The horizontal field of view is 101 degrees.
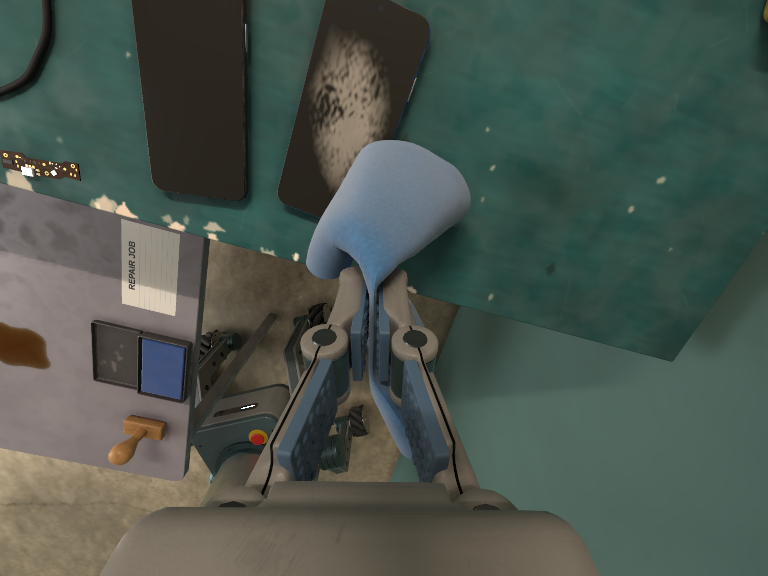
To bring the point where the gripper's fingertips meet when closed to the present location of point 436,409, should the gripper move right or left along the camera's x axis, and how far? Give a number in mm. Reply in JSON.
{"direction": "right", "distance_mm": 18}

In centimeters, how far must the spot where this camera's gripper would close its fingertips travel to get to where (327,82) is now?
17.9

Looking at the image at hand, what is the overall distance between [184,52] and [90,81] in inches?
3.10

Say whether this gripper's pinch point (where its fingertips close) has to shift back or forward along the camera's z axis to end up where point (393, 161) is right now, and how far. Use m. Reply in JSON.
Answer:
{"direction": "forward", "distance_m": 0.040}

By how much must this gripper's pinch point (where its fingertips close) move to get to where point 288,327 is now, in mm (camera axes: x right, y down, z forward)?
(-334, 132, 996)

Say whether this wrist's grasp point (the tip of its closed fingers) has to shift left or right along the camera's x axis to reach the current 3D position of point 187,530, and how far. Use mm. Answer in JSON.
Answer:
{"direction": "left", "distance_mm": 24}

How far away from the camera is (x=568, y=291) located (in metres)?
0.29

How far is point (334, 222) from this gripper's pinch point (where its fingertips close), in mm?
39

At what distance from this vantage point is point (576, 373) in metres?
0.50

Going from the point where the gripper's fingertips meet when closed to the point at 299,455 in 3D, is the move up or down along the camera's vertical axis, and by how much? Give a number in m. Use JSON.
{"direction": "down", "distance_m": 0.030}

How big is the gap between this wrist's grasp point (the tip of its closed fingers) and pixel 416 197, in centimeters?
6.1

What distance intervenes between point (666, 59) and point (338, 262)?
0.913ft

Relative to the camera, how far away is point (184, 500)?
1.44 meters

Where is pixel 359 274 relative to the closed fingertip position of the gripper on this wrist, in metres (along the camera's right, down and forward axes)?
(-0.005, -0.014, -0.003)

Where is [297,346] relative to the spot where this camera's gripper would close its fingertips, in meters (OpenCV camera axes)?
(-0.237, 0.155, 0.756)

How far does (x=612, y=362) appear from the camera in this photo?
0.44 meters

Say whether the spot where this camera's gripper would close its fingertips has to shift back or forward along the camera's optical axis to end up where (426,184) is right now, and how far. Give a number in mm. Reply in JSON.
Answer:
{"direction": "forward", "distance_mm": 38}

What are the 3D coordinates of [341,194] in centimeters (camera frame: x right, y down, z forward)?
(-2.1, -4.6, 15.8)

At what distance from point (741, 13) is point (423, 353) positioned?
333mm

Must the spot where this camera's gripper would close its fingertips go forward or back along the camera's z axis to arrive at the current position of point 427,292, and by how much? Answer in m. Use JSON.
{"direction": "forward", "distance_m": 0.154}
